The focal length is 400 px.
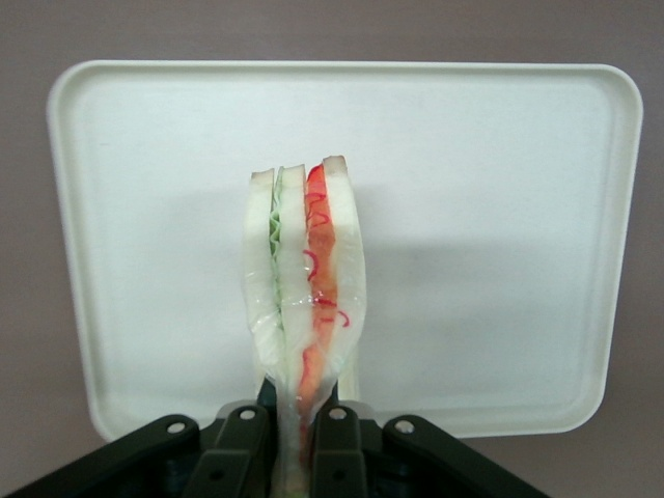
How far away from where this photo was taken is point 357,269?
0.548 ft

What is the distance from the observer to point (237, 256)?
0.907ft

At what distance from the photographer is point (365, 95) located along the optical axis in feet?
0.853

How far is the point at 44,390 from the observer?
0.957ft

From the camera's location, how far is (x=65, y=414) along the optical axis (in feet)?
0.971

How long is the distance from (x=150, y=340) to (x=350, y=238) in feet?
0.623

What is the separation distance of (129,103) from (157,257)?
3.96 inches

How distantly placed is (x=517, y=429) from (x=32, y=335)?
365mm

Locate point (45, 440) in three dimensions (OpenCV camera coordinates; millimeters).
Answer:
(-216, 139, 299)

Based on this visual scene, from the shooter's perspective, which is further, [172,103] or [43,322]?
[43,322]

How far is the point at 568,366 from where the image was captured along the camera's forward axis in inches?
12.01

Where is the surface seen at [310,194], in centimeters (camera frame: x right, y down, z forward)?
(-1.1, -2.8, 19.0)

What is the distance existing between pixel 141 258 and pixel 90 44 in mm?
137

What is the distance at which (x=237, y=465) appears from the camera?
89 millimetres

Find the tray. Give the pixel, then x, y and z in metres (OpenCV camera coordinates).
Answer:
(498, 229), at (0.115, -0.017, 0.281)

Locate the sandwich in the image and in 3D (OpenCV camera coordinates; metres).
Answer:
(303, 281), at (-0.013, 0.011, 0.163)

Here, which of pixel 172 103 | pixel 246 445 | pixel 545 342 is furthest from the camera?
pixel 545 342

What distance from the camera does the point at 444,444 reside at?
0.334 ft

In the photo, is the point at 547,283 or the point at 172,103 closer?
the point at 172,103
